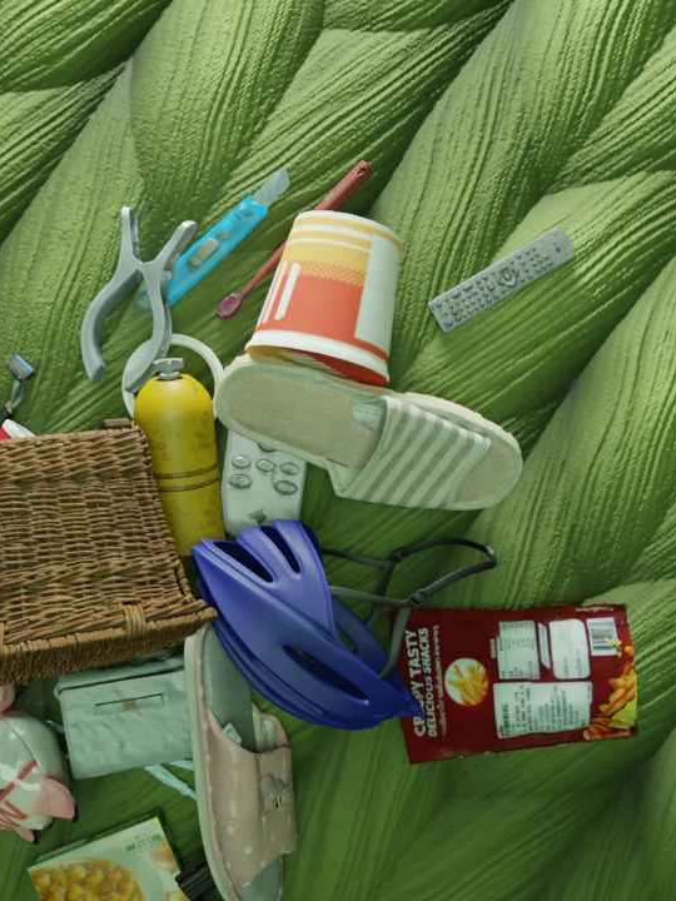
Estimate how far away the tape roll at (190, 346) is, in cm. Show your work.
Edge pixels: (121, 395), (218, 358)
True span ≈ 9.4 cm
Span in pixels = √((218 − 121)² + (395 − 358)²) = 104 px
Focal length ≈ 1150 px
Distance from the camera = focal length × true span / span in pixels = 1150 × 9.4 / 104 = 103.9 cm
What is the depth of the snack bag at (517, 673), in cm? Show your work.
Edge pixels: (396, 673), (635, 653)
True span ≈ 21.1 cm
Span in pixels = √((635 − 396)² + (673 − 653)²) = 240 px
Distance from the camera = focal length × true span / span in pixels = 1150 × 21.1 / 240 = 101.1 cm
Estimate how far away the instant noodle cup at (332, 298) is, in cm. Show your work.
Edge pixels: (356, 215), (316, 367)
True span ≈ 13.5 cm
Span in pixels = √((356 − 316)² + (367 − 215)²) = 157 px
Distance from the camera = focal length × true span / span in pixels = 1150 × 13.5 / 157 = 98.9 cm
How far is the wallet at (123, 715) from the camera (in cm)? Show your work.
Edge pixels: (63, 728), (187, 703)
True span ≈ 11.3 cm
Span in pixels = √((187 − 63)² + (728 − 703)²) = 126 px
Distance from the camera = focal length × true span / span in pixels = 1150 × 11.3 / 126 = 103.1 cm
